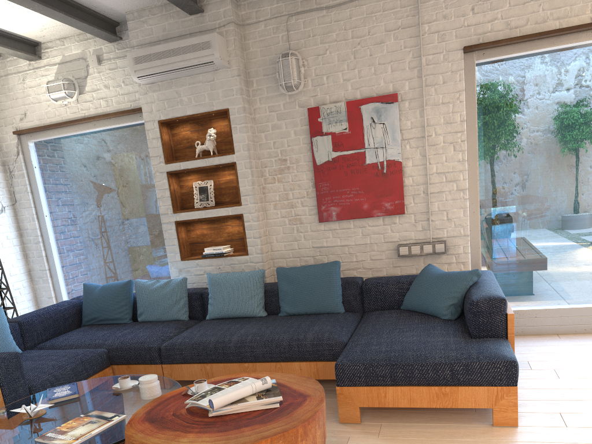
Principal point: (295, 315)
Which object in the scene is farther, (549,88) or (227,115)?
(227,115)

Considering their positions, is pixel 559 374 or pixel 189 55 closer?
pixel 559 374

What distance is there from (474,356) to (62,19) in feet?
13.0

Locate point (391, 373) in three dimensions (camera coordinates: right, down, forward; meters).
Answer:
(0.54, 0.33, 2.86)

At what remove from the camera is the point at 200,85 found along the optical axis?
4.28m

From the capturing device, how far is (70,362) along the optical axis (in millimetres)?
3593

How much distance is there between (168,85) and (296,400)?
130 inches

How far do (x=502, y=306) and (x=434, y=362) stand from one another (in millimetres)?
599

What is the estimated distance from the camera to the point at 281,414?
2191mm

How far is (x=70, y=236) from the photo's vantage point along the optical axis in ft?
17.5

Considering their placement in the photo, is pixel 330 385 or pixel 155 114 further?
pixel 155 114

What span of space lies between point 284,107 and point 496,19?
1732mm

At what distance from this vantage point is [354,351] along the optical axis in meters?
3.06

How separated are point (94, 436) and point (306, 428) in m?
0.97

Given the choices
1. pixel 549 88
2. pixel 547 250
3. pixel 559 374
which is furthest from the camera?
pixel 547 250

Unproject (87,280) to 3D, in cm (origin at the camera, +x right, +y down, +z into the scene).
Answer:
(-225, -38, 542)

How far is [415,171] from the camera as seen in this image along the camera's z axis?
13.6 ft

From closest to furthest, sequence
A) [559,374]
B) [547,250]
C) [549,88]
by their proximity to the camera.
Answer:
[559,374], [549,88], [547,250]

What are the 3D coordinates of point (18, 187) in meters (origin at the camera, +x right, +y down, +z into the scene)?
(-2.89, -1.33, 5.24)

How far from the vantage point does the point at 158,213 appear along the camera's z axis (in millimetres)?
4985

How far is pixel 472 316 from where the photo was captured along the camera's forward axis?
10.1 feet

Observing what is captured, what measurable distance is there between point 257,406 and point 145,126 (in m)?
3.28

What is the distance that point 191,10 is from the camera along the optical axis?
13.3 ft
